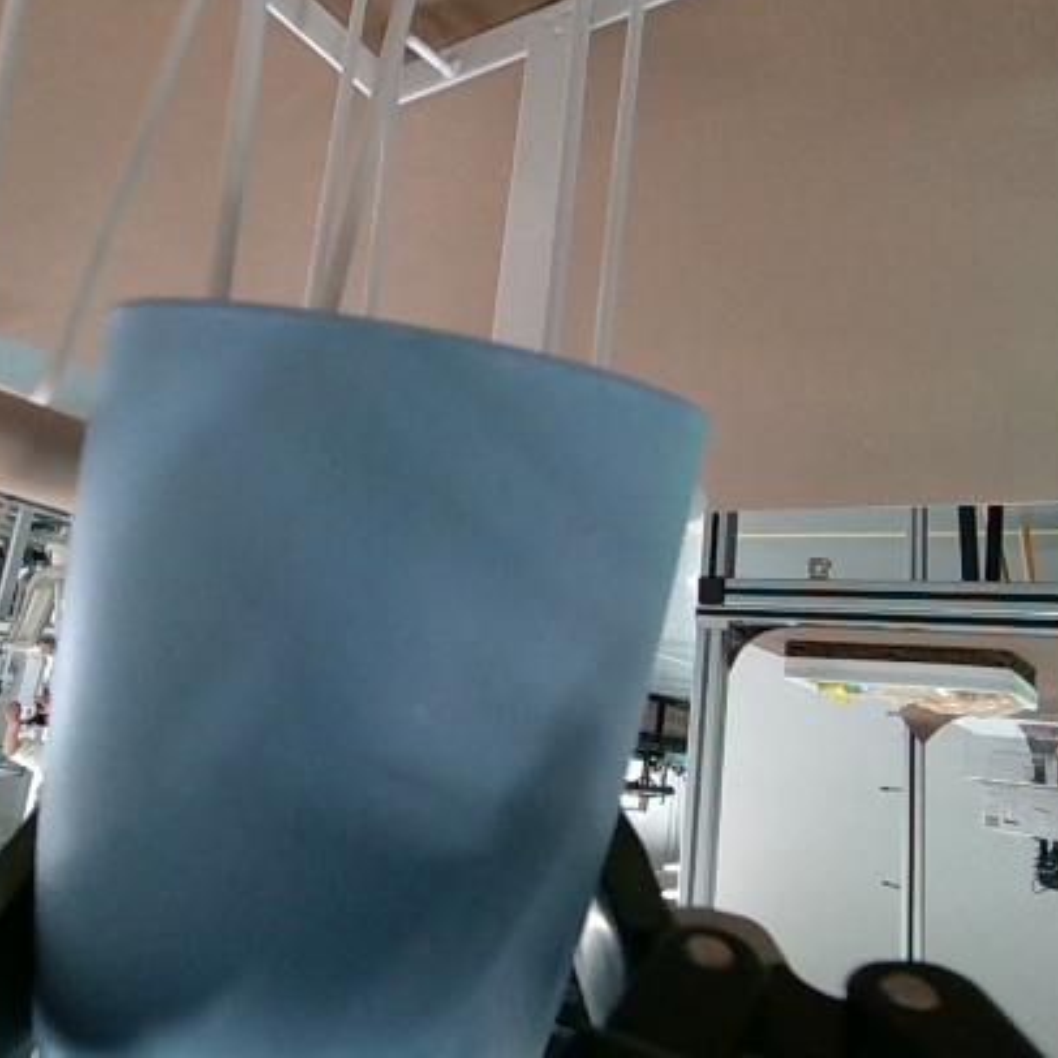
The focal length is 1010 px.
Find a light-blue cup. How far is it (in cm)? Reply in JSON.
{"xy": [350, 720], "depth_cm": 9.7}
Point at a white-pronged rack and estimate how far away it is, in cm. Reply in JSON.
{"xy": [545, 147], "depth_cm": 26.3}
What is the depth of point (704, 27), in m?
0.280
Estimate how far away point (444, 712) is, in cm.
9.8
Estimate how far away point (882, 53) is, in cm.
28.1
